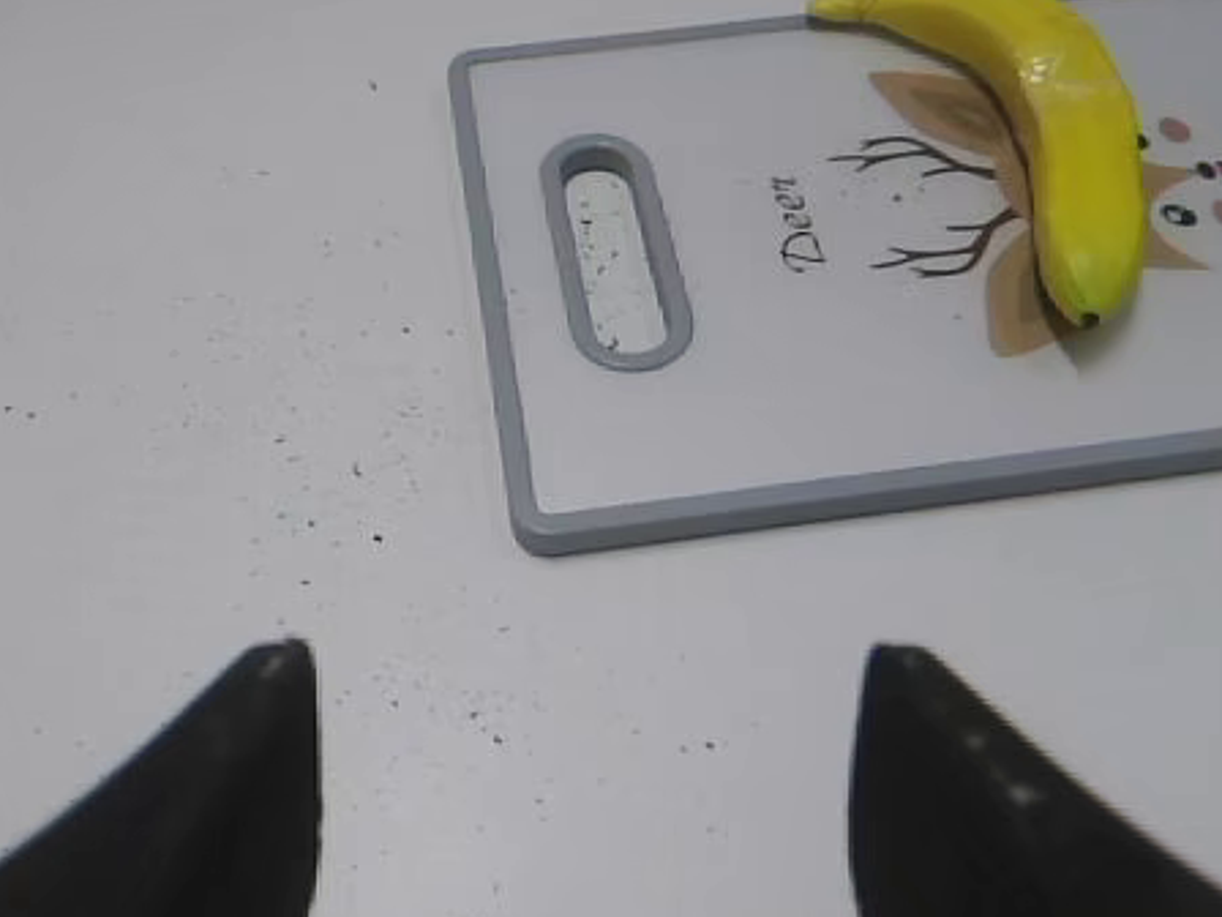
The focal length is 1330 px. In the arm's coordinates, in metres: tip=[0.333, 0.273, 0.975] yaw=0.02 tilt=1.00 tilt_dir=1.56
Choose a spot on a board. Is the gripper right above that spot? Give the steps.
Board: at (827, 375)
Going straight down, the gripper lands: below the image
Offset right in the image ≈ 0.086 m
Offset up in the image ≈ 0.202 m
Image right, in the arm's axes = (cos(yaw), sin(yaw)) = (cos(0.02), sin(0.02)) = (1.000, 0.020)
Image up, in the arm's axes = (-sin(yaw), cos(yaw)) = (-0.020, 1.000)
Move = offset right · image right + offset up · image up = 0.086 · (1.000, 0.020) + 0.202 · (-0.020, 1.000) = (0.082, 0.204) m
New position = tip + move = (0.333, 0.273) + (0.082, 0.204) = (0.415, 0.477) m
Length of the move = √(0.082² + 0.204²) = 0.220 m
Lined up (within 0.02 m)? 0.220 ≥ 0.02, so no
